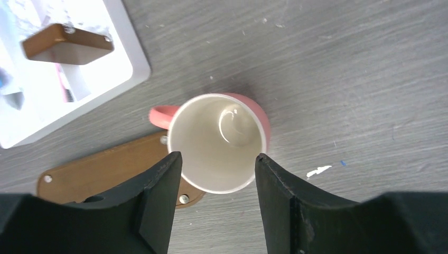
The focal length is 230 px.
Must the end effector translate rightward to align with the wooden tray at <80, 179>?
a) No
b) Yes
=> a)
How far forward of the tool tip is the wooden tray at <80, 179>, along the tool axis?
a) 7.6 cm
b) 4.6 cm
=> a)
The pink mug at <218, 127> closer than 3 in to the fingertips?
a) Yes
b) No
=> b)
